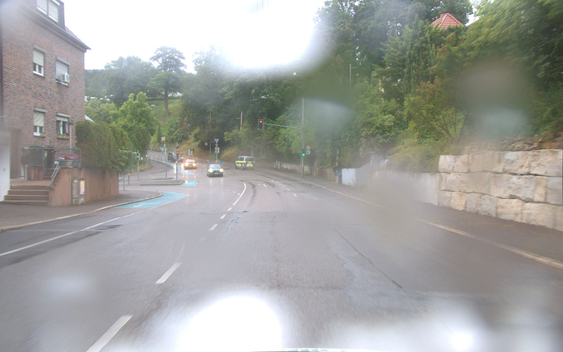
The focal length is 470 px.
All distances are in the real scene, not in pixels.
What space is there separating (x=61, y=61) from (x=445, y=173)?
2078 cm

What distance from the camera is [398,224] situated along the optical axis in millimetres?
14111

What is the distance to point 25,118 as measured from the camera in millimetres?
21784

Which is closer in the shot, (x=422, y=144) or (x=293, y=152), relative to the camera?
(x=422, y=144)

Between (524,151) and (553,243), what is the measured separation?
15.8ft

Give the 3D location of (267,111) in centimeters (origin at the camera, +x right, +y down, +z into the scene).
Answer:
(-303, -974, 7849)

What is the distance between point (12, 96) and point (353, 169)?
25660 millimetres

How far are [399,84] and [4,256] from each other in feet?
126

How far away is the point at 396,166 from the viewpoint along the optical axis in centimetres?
2620

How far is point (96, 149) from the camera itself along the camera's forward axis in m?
22.6

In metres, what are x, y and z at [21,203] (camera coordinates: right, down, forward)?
(-10.67, 1.17, 19.07)

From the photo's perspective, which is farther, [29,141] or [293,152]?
[293,152]

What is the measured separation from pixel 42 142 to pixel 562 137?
22.4 metres

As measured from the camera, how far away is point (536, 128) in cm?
1510

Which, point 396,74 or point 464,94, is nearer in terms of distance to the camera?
point 464,94

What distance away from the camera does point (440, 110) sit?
77.1ft

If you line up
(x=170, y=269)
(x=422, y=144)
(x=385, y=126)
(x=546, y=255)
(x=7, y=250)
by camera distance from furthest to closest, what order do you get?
(x=385, y=126), (x=422, y=144), (x=7, y=250), (x=546, y=255), (x=170, y=269)

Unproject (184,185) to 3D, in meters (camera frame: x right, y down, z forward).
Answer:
(-9.64, 1.09, 44.91)

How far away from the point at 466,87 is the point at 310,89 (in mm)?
55307

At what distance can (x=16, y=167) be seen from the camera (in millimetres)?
21282

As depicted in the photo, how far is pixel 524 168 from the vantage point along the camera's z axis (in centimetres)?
1403

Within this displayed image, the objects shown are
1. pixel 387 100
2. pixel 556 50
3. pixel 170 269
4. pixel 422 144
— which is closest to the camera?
pixel 170 269

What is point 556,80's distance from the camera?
16.0 m
